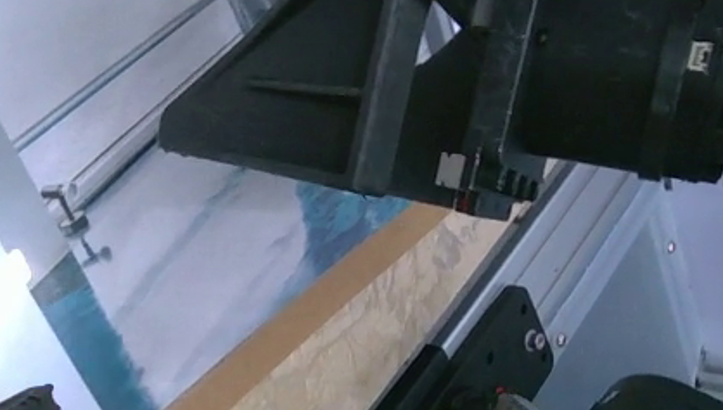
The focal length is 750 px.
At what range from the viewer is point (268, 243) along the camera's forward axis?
1.002ft

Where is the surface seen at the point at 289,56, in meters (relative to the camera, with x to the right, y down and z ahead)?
(-0.020, -0.040, 0.209)

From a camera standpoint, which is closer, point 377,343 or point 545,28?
point 545,28

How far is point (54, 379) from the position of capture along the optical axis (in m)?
0.239

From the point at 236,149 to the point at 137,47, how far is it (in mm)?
75

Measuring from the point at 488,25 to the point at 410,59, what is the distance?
0.089ft

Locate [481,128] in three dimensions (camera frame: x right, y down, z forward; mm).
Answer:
(31, -19, 200)

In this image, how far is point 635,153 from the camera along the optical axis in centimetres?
20.8

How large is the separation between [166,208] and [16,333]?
69mm

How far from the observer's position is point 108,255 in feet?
0.831

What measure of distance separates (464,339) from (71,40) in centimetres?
25.7

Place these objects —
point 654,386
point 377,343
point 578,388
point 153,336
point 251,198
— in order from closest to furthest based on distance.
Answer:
1. point 153,336
2. point 251,198
3. point 654,386
4. point 377,343
5. point 578,388

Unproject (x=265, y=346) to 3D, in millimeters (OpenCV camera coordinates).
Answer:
(-41, 60, 306)

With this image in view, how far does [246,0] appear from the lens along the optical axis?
0.295m

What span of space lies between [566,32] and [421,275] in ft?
0.644

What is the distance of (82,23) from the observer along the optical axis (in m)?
0.247

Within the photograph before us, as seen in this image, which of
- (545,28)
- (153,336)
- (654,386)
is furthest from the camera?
(654,386)

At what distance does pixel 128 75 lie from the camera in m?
0.258

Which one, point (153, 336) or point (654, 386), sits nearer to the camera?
point (153, 336)

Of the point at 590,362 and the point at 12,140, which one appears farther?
the point at 590,362

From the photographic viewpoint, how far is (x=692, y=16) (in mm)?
194

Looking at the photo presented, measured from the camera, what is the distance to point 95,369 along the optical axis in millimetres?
250

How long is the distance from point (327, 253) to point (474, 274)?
11.7cm
